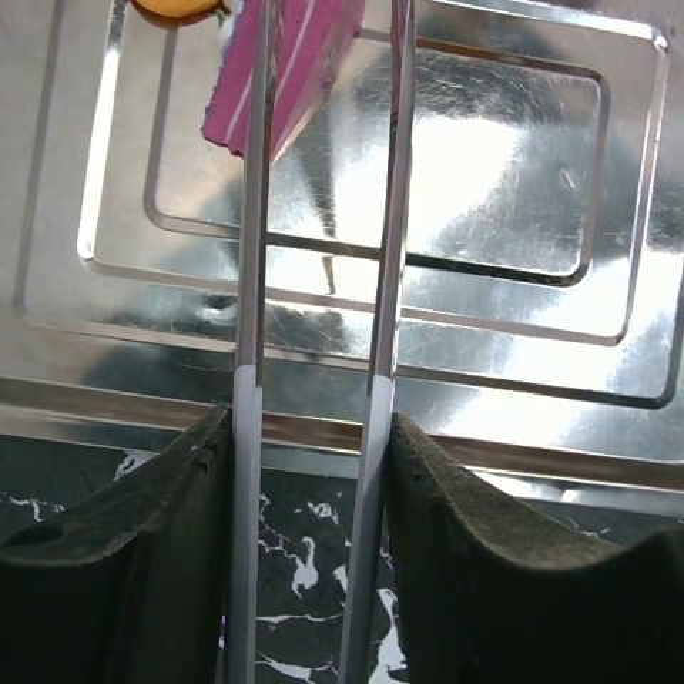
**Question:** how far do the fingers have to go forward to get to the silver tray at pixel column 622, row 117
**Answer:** 5.9 inches

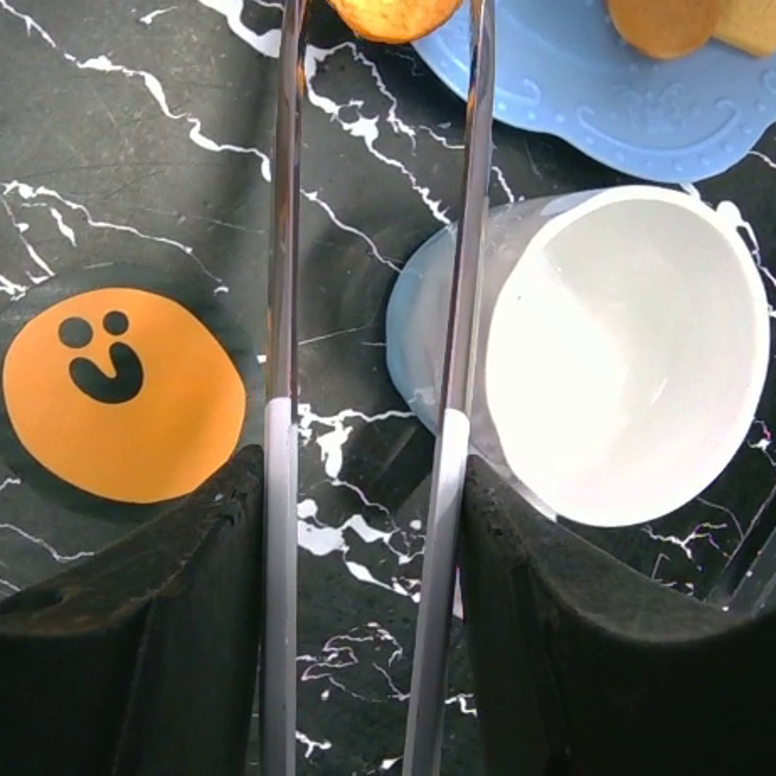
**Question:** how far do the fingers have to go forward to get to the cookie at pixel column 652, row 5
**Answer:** 7.3 inches

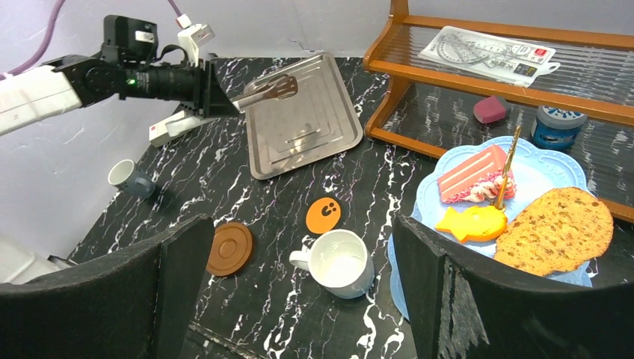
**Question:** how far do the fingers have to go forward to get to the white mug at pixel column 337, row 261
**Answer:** 6.1 inches

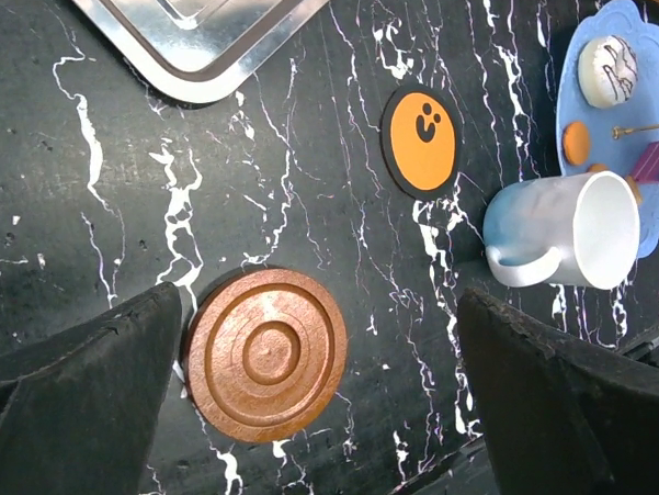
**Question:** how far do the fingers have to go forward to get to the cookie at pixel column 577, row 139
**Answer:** 11.1 inches

